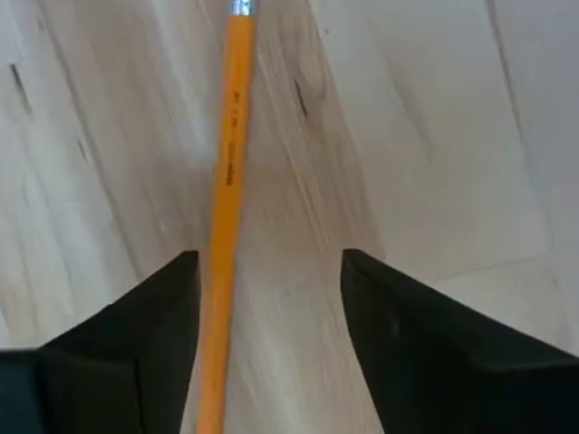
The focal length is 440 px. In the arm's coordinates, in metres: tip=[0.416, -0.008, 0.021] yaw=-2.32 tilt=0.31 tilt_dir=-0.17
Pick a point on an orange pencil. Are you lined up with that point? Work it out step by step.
Orange pencil: at (242, 7)
Spot straight below the gripper: (282, 250)
Gap right in the picture ≈ -0.012 m
Gap up in the picture ≈ 0.070 m
Picture right, in the arm's axes = (cos(yaw), sin(yaw)) = (cos(-2.32), sin(-2.32)) = (-0.681, -0.732)
Picture up, in the arm's axes = (-sin(yaw), cos(yaw)) = (0.732, -0.681)
Move = gap right × picture right + gap up × picture up = -0.012 × (-0.681, -0.732) + 0.070 × (0.732, -0.681) = (0.059, -0.039) m
Goal = tip + move = (0.416, -0.008) + (0.059, -0.039) = (0.475, -0.047) m
Distance to move = √(0.059² + (-0.039)²) = 0.071 m
Lined up (within 0.02 m)? 0.071 ≥ 0.02, so no
